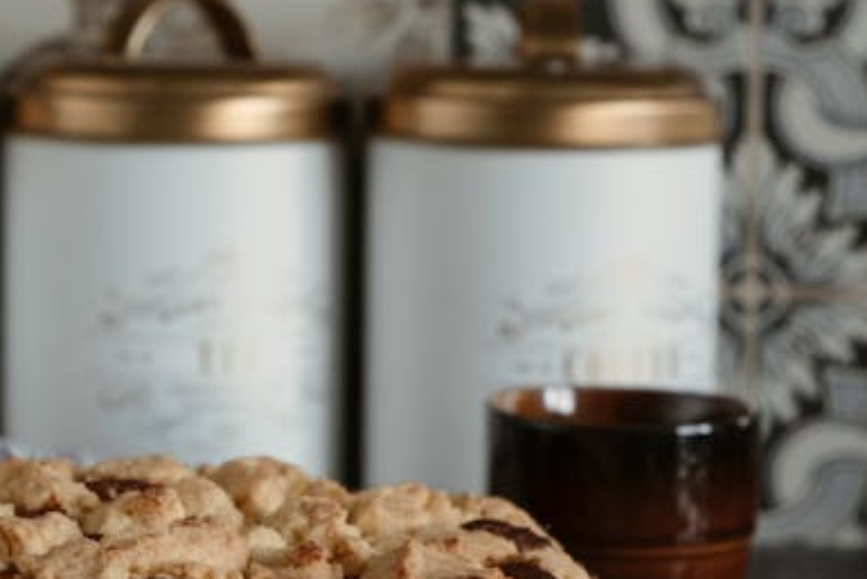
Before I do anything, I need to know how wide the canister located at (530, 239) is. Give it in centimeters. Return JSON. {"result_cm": 13.1}
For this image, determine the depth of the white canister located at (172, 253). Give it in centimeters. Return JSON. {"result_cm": 120.0}
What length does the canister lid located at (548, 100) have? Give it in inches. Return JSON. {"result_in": 4.1}
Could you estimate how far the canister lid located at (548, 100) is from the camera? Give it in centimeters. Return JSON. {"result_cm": 119.1}
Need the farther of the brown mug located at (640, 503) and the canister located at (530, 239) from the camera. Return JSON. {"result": "canister"}
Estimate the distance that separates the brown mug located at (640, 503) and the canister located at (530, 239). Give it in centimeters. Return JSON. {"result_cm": 18.3}
